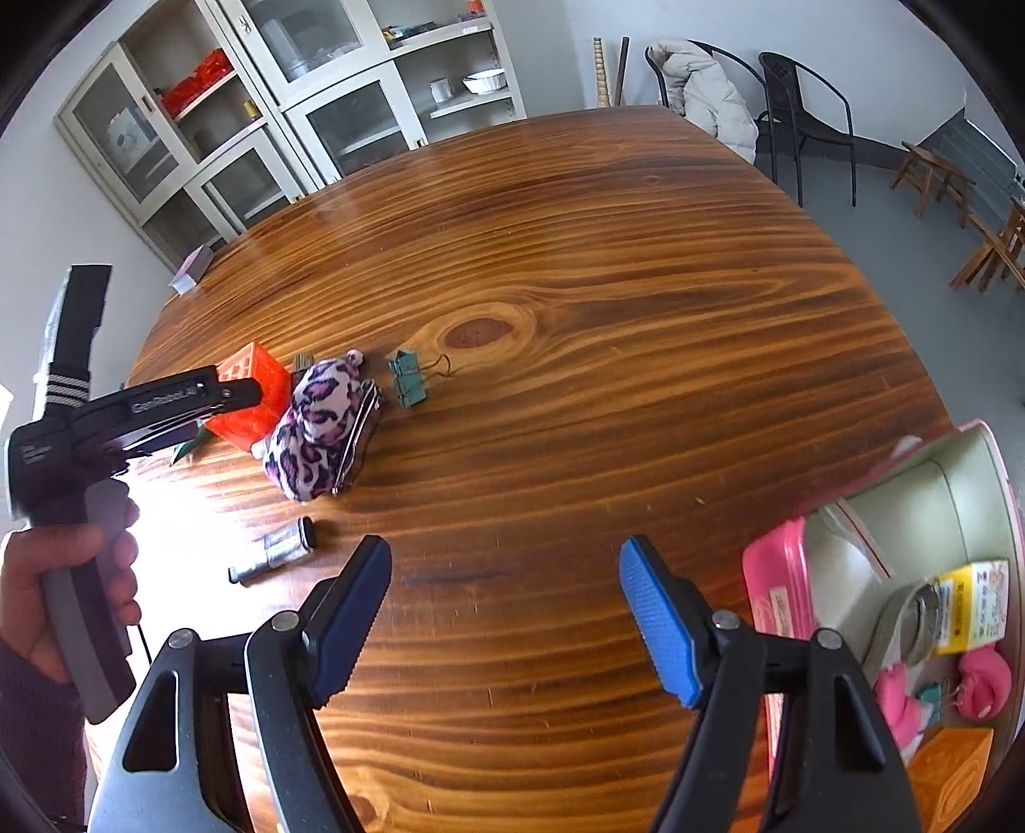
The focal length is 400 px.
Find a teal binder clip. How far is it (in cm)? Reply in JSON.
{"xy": [407, 379], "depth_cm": 22.7}
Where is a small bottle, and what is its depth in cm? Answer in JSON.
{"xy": [276, 552], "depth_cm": 20.7}
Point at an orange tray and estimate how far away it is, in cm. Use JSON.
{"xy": [275, 384], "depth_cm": 24.8}
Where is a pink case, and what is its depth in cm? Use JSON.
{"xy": [779, 584], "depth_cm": 11.5}
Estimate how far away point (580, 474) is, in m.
0.197
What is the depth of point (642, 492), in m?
0.185
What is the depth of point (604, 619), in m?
0.162
